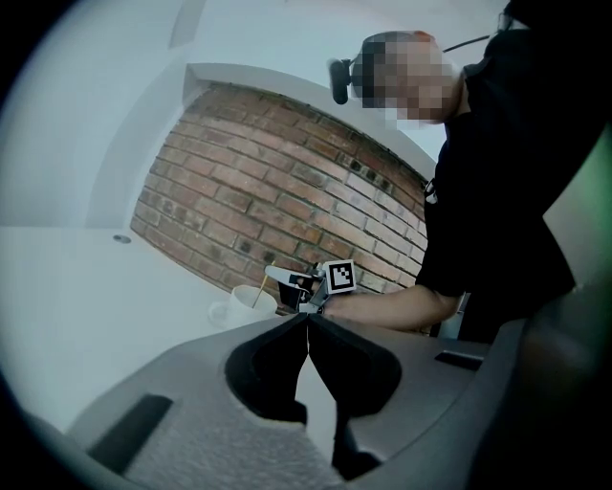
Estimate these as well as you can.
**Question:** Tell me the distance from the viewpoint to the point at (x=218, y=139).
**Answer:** Around 39.1 cm

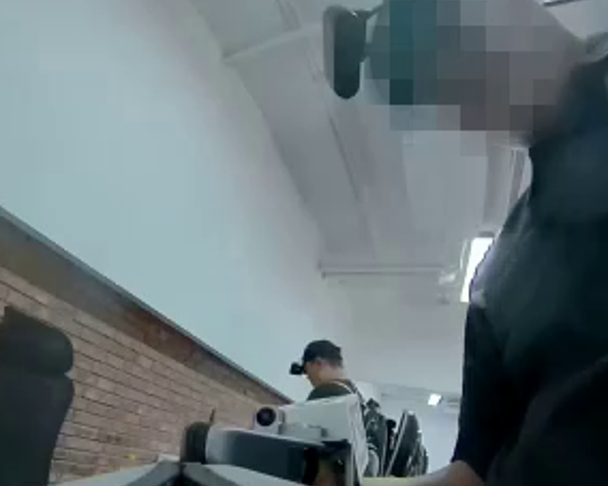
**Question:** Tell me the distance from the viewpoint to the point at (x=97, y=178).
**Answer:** Around 106.1 cm

